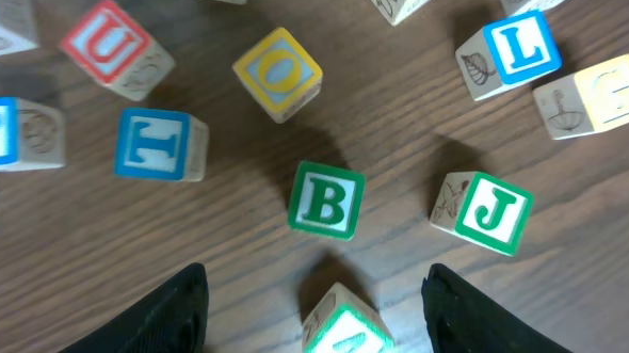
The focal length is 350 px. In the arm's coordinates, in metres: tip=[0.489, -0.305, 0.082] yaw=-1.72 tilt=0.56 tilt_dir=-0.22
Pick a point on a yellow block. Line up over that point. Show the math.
Yellow block: at (610, 82)
Spot straight below the gripper: (302, 242)
Offset right in the picture ≈ 0.142 m
Offset up in the picture ≈ 0.078 m
Picture right, in the arm's axes = (cos(yaw), sin(yaw)) = (cos(-1.72), sin(-1.72)) = (-0.149, -0.989)
Picture up, in the arm's axes = (-sin(yaw), cos(yaw)) = (0.989, -0.149)
Move = offset right * picture right + offset up * picture up = 0.142 * (-0.149, -0.989) + 0.078 * (0.989, -0.149) = (0.056, -0.152) m
Goal = tip + move = (0.489, -0.305) + (0.056, -0.152) = (0.545, -0.457) m
Length of the move = sqrt(0.056^2 + (-0.152)^2) = 0.162 m
Lined up already (within 0.02 m)? 0.162 >= 0.02, so no
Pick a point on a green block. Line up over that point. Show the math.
Green block: at (327, 192)
Spot straight below the gripper: (302, 242)
Offset right in the picture ≈ 0.009 m
Offset up in the picture ≈ 0.026 m
Picture right, in the arm's axes = (cos(yaw), sin(yaw)) = (cos(-1.72), sin(-1.72)) = (-0.149, -0.989)
Picture up, in the arm's axes = (-sin(yaw), cos(yaw)) = (0.989, -0.149)
Move = offset right * picture right + offset up * picture up = 0.009 * (-0.149, -0.989) + 0.026 * (0.989, -0.149) = (0.024, -0.013) m
Goal = tip + move = (0.489, -0.305) + (0.024, -0.013) = (0.513, -0.318) m
Length of the move = sqrt(0.024^2 + (-0.013)^2) = 0.027 m
Lined up already (within 0.02 m)? 0.027 >= 0.02, so no
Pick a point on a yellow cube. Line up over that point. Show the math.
Yellow cube: at (278, 70)
Spot straight below the gripper: (302, 242)
Offset right in the picture ≈ -0.013 m
Offset up in the picture ≈ 0.079 m
Picture right, in the arm's axes = (cos(yaw), sin(yaw)) = (cos(-1.72), sin(-1.72)) = (-0.149, -0.989)
Picture up, in the arm's axes = (-sin(yaw), cos(yaw)) = (0.989, -0.149)
Move = offset right * picture right + offset up * picture up = -0.013 * (-0.149, -0.989) + 0.079 * (0.989, -0.149) = (0.080, 0.001) m
Goal = tip + move = (0.489, -0.305) + (0.080, 0.001) = (0.569, -0.304) m
Length of the move = sqrt(0.080^2 + 0.001^2) = 0.080 m
Lined up already (within 0.02 m)? 0.080 >= 0.02, so no
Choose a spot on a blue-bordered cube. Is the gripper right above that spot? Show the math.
Blue-bordered cube: at (507, 55)
Spot straight below the gripper: (302, 242)
Offset right in the picture ≈ 0.094 m
Offset up in the picture ≈ 0.090 m
Picture right, in the arm's axes = (cos(yaw), sin(yaw)) = (cos(-1.72), sin(-1.72)) = (-0.149, -0.989)
Picture up, in the arm's axes = (-sin(yaw), cos(yaw)) = (0.989, -0.149)
Move = offset right * picture right + offset up * picture up = 0.094 * (-0.149, -0.989) + 0.090 * (0.989, -0.149) = (0.075, -0.106) m
Goal = tip + move = (0.489, -0.305) + (0.075, -0.106) = (0.564, -0.411) m
Length of the move = sqrt(0.075^2 + (-0.106)^2) = 0.130 m
Lined up (within 0.02 m)? 0.130 >= 0.02, so no
